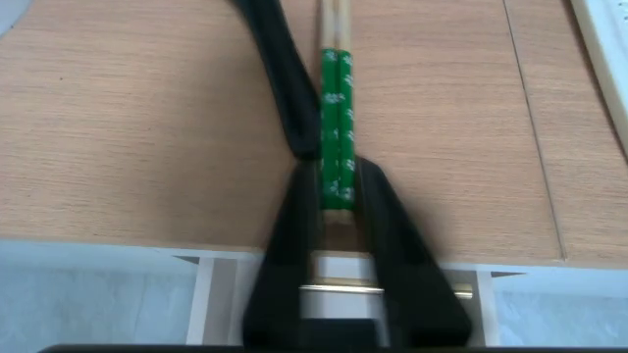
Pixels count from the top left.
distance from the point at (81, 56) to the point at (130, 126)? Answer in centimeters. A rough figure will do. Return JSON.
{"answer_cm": 6}
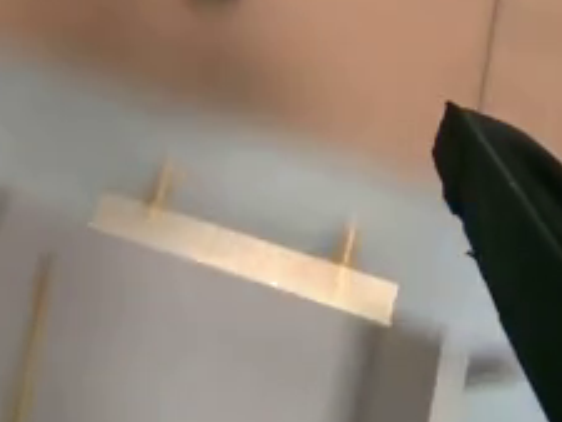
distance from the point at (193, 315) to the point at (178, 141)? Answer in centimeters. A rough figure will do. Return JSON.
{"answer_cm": 39}
